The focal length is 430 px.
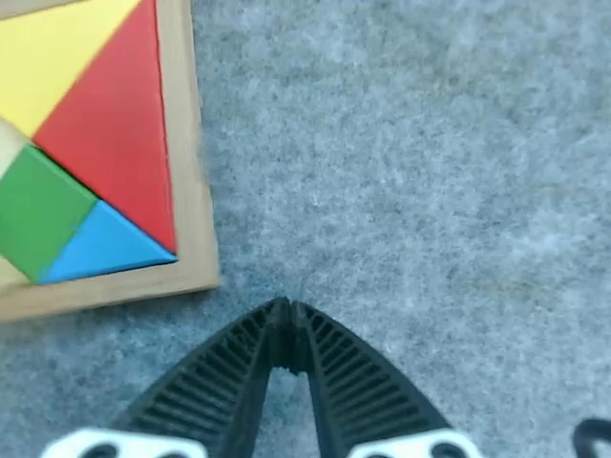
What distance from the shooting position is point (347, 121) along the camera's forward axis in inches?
5.75

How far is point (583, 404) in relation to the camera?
124 millimetres

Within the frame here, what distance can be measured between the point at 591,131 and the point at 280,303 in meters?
0.11

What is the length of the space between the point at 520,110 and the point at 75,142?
0.487 feet

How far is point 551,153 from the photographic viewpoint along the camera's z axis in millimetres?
136

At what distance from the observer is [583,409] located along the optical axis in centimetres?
12.3

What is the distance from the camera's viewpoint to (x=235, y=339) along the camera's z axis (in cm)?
10.6

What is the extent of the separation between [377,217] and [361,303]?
0.093ft

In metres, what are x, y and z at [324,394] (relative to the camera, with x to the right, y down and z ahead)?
(0.001, 0.034, 0.089)

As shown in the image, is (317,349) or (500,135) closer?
(317,349)

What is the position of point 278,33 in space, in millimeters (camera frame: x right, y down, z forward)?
(-14, -70, 155)

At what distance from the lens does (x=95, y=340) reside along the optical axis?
145mm

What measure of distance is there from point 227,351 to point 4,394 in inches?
3.96

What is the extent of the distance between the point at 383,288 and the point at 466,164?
48 millimetres

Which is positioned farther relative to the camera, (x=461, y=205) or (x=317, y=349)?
(x=461, y=205)

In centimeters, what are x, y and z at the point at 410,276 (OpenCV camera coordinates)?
(3.0, 1.5, 13.5)

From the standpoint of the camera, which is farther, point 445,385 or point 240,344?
point 445,385

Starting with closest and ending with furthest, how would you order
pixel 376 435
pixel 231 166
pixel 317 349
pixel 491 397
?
1. pixel 376 435
2. pixel 317 349
3. pixel 491 397
4. pixel 231 166

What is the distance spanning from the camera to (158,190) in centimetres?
14.1

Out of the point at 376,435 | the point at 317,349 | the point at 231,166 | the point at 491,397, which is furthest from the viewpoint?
the point at 231,166

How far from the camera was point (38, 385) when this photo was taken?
145 millimetres

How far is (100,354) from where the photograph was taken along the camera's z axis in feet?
0.47

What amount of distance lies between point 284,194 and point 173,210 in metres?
0.04
